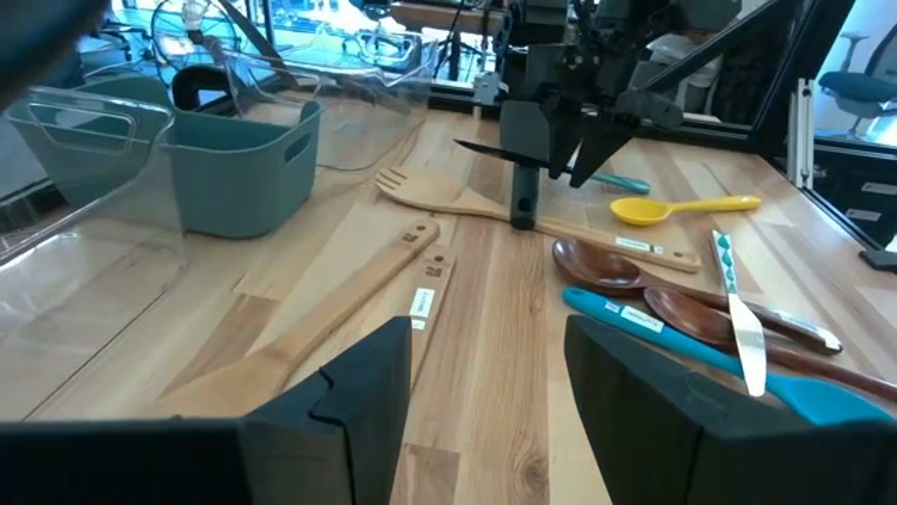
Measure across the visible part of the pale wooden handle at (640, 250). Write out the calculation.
Real size ~ 14.3 cm
Edge pixels: (535, 226), (699, 264)
Size in pixels = sqrt((699 - 535)**2 + (264 - 226)**2) = 168 px
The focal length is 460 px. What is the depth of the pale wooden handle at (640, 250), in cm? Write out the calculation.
Distance = focal length * real size / size in pixels = 460 * 14.3 / 168 = 39.2 cm
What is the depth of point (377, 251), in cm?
36.6
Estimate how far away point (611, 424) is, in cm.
8.3
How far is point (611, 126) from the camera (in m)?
0.433
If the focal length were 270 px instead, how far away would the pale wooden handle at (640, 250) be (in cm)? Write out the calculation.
Distance = focal length * real size / size in pixels = 270 * 14.3 / 168 = 23.0 cm
